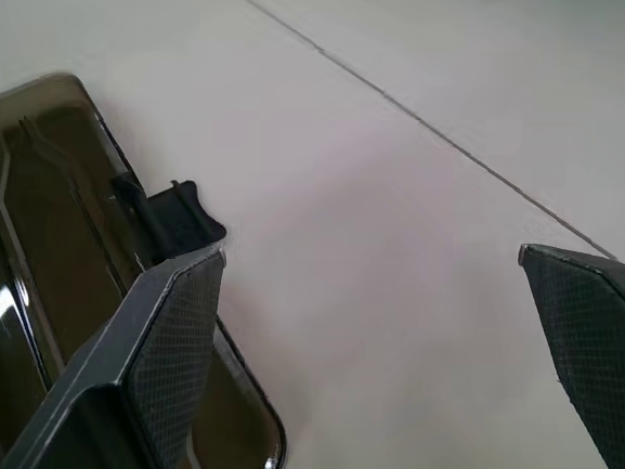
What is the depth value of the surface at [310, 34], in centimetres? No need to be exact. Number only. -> 24
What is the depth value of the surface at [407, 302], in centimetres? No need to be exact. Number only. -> 15
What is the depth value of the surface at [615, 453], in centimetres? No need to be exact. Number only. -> 7
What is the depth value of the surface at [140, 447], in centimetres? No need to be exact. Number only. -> 6
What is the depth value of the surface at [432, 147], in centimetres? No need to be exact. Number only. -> 19
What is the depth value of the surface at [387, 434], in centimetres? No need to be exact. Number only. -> 12
